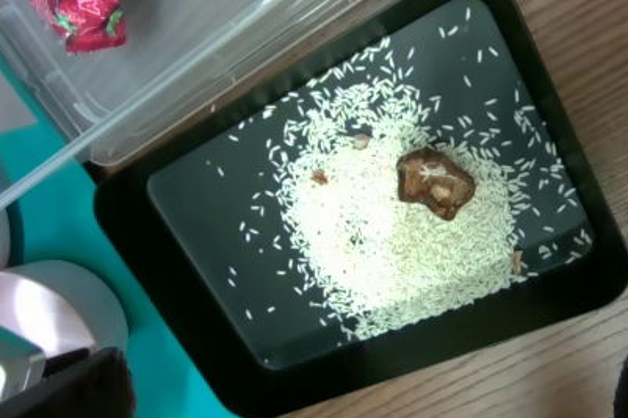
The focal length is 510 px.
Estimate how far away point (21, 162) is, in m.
0.355
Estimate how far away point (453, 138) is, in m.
0.291
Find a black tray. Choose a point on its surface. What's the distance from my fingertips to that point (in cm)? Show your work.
Where the fingertips would meet: pixel (370, 378), depth ≈ 9.5 cm
Black tray: pixel (262, 387), depth ≈ 36.0 cm
Ahead = object depth - fingertip depth = 36.0 - 9.5 = 26.5 cm
Right of the fingertips ≈ -7.7 cm
Down from the fingertips ≈ 10.4 cm
Straight-line distance = √(ahead² + right² + down²) = √(26.5² + (-7.7)² + 10.4²) = 29.5 cm
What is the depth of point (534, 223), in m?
0.298
